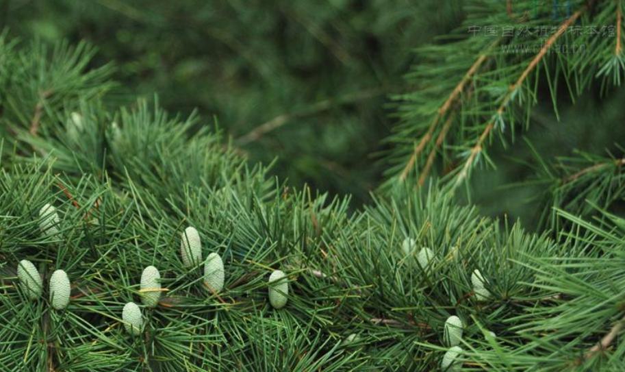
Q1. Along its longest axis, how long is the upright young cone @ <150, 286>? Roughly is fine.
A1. 33 mm

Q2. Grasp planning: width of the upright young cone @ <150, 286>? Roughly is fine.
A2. 15 mm

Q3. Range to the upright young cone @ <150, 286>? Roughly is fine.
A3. 944 mm

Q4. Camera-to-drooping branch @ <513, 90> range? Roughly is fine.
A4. 1219 mm

